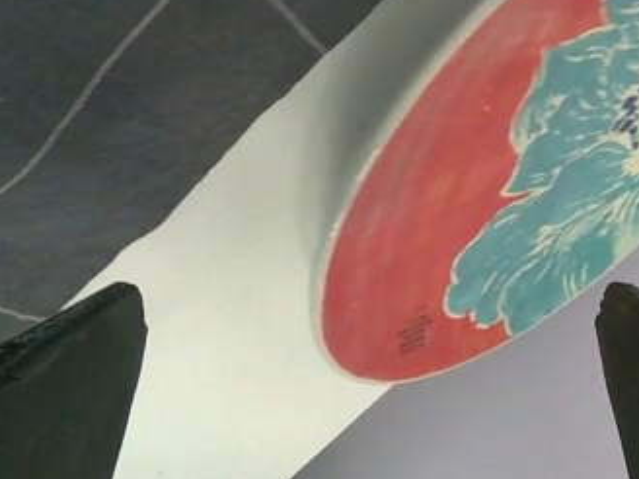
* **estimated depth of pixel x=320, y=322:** 0.220 m.
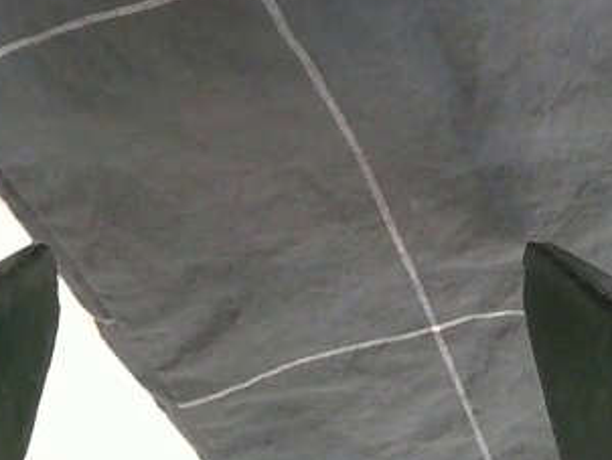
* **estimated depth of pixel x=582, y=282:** 0.122 m.
